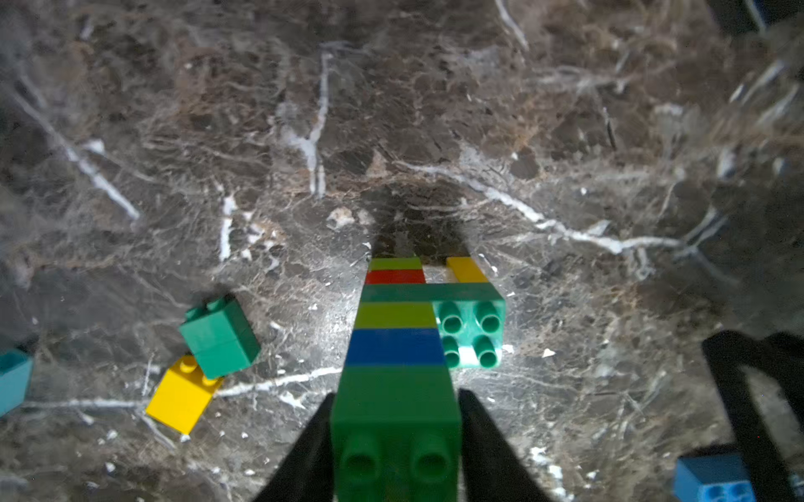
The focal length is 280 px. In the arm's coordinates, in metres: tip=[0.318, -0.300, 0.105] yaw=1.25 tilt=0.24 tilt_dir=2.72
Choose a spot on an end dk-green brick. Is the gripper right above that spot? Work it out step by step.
End dk-green brick: at (393, 417)
Going straight down, the gripper lands at: (391, 292)
Error right in the picture ≈ -0.001 m
Error up in the picture ≈ 0.018 m (measured in the arm's xy plane; from this camera angle, the point appears below the landing spot)
Picture right, in the arm's axes = (cos(yaw), sin(yaw)) = (cos(1.25), sin(1.25)) = (0.315, 0.949)
Picture up, in the arm's axes = (-sin(yaw), cos(yaw)) = (-0.949, 0.315)
Move = error right * picture right + error up * picture up = -0.001 * (0.315, 0.949) + 0.018 * (-0.949, 0.315) = (-0.017, 0.005) m
New position = tip + move = (0.318, -0.300) + (-0.017, 0.005) = (0.301, -0.295) m
Distance to move = sqrt((-0.017)^2 + 0.005^2) = 0.018 m
Lined up (within 0.02 m)? 0.018 < 0.02, so yes
